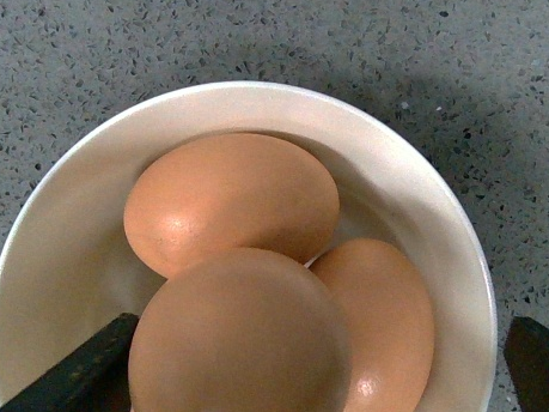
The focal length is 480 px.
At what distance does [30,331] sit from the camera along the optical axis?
0.116 metres

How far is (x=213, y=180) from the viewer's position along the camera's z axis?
0.117 m

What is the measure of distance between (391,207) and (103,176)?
7.7cm

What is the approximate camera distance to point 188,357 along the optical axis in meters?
0.079

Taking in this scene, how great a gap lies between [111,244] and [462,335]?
0.100 meters

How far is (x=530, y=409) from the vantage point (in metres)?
0.090

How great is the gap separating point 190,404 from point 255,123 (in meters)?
0.071

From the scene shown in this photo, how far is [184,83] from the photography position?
0.529 ft

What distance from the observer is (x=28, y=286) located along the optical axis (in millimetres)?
115

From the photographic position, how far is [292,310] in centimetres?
8.4

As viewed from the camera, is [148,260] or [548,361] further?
[148,260]

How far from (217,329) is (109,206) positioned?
0.065m

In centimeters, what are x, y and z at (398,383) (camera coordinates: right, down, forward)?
(3.0, 4.3, 11.3)

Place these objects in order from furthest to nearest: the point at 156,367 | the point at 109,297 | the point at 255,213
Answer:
1. the point at 109,297
2. the point at 255,213
3. the point at 156,367

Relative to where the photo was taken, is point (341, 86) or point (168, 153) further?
point (341, 86)

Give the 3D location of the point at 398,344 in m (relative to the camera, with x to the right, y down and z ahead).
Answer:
(0.030, 0.033, 0.114)

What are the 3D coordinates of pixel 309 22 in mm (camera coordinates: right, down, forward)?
(12, -62, 164)

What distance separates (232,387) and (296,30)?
12.5 cm

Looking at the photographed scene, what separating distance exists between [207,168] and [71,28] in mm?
86

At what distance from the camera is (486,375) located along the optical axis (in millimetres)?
109

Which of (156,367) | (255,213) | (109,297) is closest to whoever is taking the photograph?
(156,367)

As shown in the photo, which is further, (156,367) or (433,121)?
(433,121)

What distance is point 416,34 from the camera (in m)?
0.165
